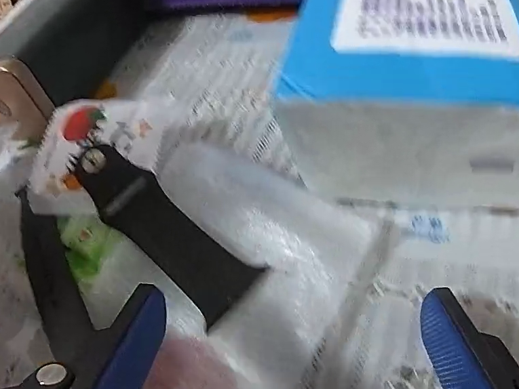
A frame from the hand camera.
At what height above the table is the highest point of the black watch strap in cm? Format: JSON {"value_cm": 3.0}
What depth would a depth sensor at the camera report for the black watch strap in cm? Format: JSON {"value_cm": 15.4}
